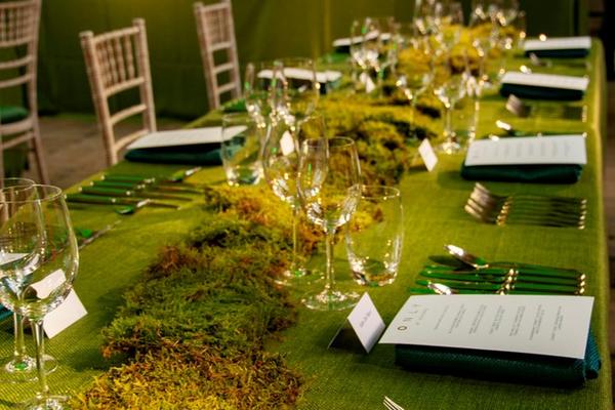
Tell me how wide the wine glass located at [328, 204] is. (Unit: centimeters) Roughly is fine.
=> Approx. 7 centimeters.
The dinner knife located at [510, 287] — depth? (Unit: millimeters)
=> Approx. 1686 millimeters.
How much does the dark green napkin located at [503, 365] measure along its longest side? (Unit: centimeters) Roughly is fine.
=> Approx. 21 centimeters.
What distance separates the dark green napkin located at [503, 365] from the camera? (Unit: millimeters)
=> Approx. 1445 millimeters.
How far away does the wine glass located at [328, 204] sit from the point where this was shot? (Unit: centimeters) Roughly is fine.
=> Approx. 163 centimeters.
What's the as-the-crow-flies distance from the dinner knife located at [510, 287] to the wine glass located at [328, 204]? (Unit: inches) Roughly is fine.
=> Approx. 10 inches.
